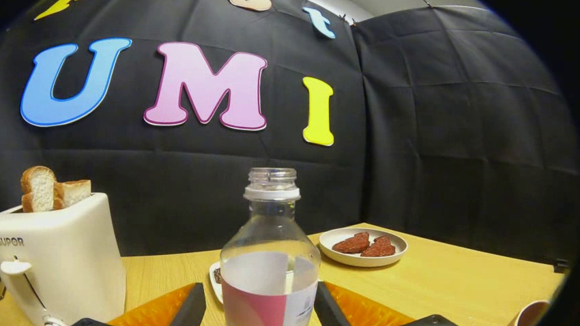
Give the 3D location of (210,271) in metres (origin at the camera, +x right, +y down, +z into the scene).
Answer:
(-0.115, 0.182, 0.276)

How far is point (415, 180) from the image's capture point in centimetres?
89.9

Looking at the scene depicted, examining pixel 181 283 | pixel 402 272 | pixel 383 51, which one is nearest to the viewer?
pixel 181 283

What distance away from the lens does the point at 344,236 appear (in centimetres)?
50.4

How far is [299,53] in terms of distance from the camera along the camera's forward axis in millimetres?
773

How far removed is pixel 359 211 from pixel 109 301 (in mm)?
1011

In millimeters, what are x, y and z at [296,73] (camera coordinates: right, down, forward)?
(31, -369, 746)

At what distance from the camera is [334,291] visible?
0.392 ft

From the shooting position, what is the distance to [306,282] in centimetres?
10.0

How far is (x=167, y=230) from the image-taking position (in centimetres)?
43.7

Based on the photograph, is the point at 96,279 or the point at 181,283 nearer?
the point at 96,279

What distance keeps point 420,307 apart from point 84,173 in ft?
2.19

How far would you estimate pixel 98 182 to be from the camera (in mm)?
346

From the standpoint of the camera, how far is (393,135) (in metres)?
0.99

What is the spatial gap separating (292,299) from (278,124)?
61.8cm

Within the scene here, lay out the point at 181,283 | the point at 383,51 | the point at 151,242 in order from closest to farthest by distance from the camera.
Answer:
the point at 181,283 → the point at 151,242 → the point at 383,51

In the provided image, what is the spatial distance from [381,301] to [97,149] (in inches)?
24.14

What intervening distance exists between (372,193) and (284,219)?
39.16 inches

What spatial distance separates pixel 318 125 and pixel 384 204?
1.776ft

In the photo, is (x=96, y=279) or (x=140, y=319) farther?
(x=96, y=279)

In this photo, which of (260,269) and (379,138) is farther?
(379,138)

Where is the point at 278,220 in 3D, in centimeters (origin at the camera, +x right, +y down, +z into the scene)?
(-0.6, 3.3, 10.9)

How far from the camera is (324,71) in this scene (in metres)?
0.86
